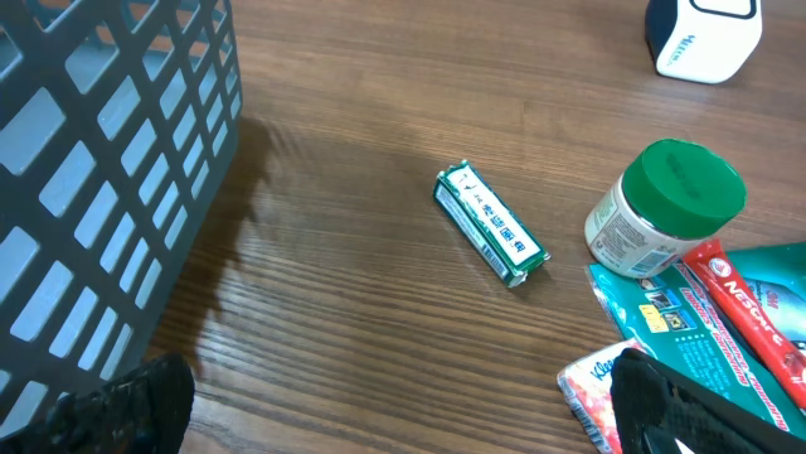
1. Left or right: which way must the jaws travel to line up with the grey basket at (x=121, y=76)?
Left
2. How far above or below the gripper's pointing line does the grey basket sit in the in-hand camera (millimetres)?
Up by 56 millimeters
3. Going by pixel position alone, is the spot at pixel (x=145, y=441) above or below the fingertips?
Below
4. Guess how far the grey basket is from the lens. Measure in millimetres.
157 millimeters
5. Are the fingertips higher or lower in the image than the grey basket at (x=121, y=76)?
Lower
